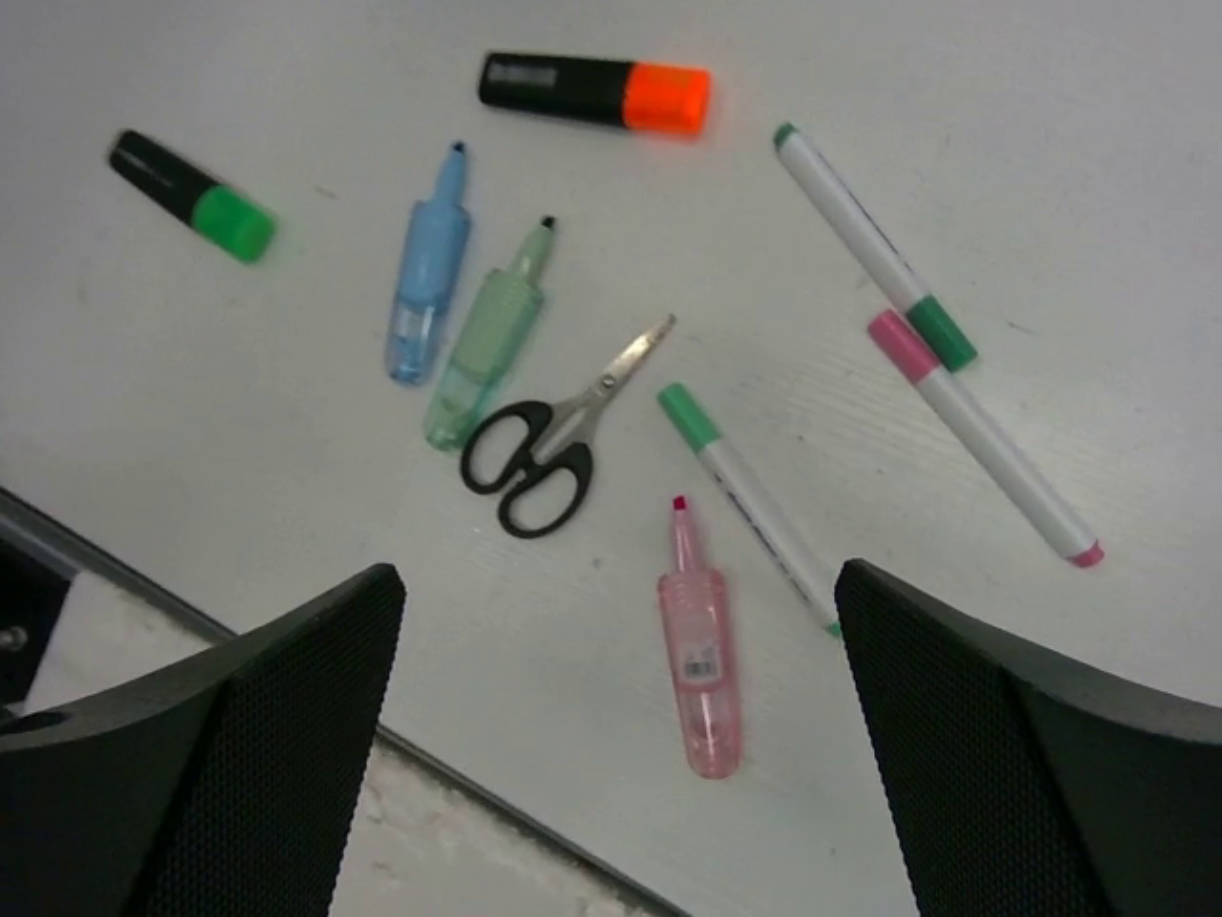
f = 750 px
- Give me the direct distance from the pale-green marker near (493,335) to the blue marker near (430,268). Give it in inches. Leave out the unit.
= 1.7
- Give me the width of the orange-capped highlighter near (594,86), please. Give it in inches. Leave out the unit.
= 1.0
- Can you estimate how wide the pink marker near (701,652) actually is (inches)? Leave out the unit.
= 1.1
- Jaw opening for the blue marker near (430,268) (inches)? Leave out the unit.
= 1.0
